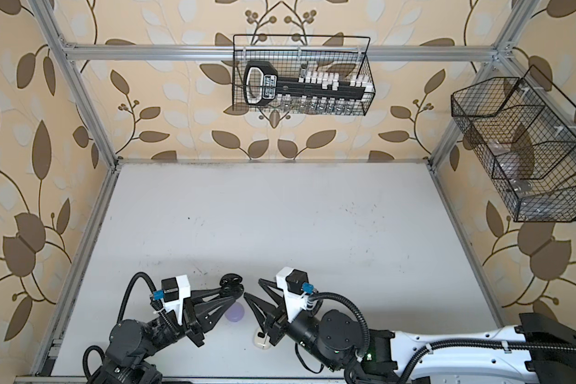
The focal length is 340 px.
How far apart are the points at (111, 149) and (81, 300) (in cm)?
54.4
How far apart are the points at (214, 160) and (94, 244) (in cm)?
48.8
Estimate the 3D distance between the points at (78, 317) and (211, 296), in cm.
46.4
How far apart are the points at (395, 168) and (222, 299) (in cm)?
87.6
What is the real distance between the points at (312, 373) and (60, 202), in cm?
80.4
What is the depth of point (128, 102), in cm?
107.7
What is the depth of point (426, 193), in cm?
114.2
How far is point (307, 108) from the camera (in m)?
0.891
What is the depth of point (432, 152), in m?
1.231
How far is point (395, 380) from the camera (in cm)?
51.8
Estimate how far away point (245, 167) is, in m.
1.218
